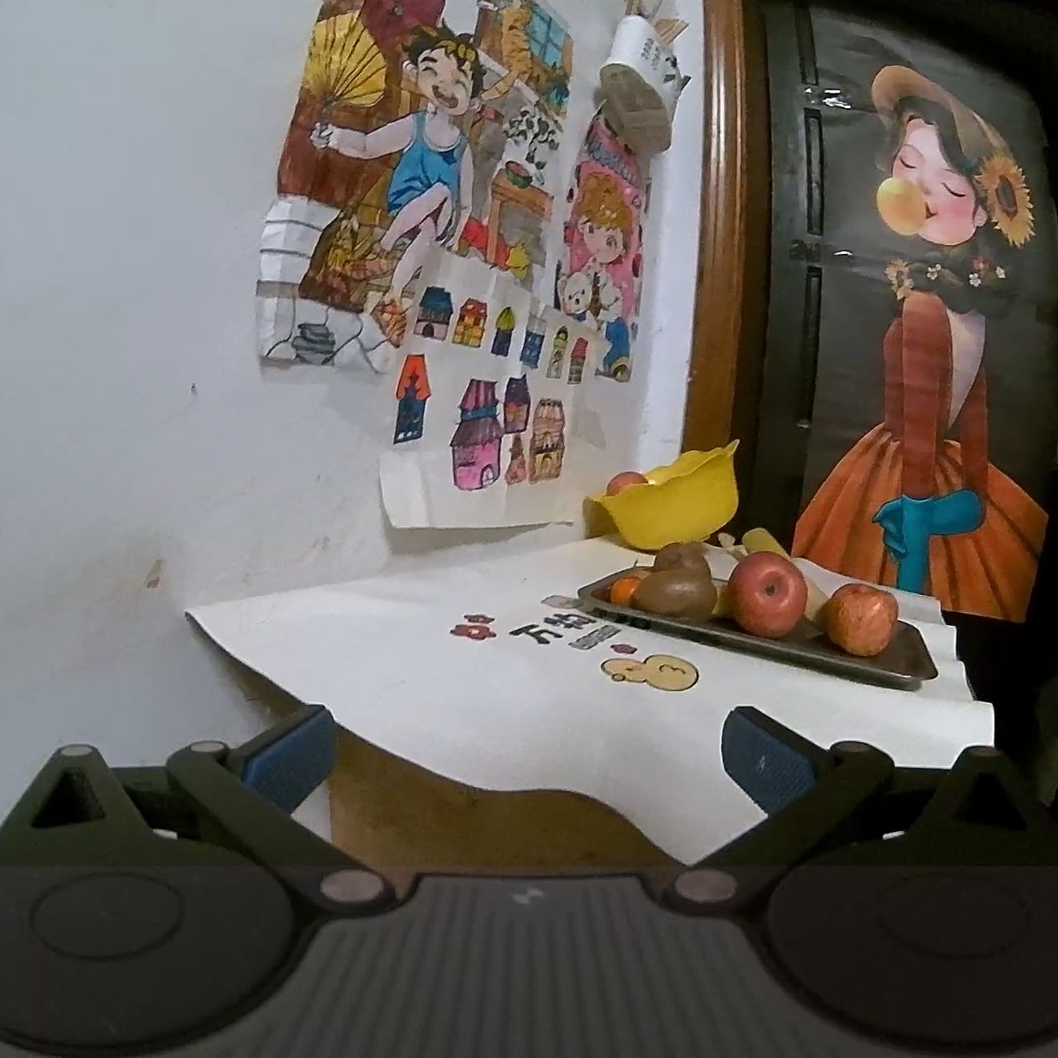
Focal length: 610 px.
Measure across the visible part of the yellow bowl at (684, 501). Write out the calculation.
Physical size: about 17.1 cm
Opposite edges: (619, 531), (735, 476)
Size in the image = sqrt((735 - 619)^2 + (531 - 476)^2) = 128 px
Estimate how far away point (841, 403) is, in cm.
102.5
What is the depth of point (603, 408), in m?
0.83
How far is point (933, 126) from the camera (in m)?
0.82
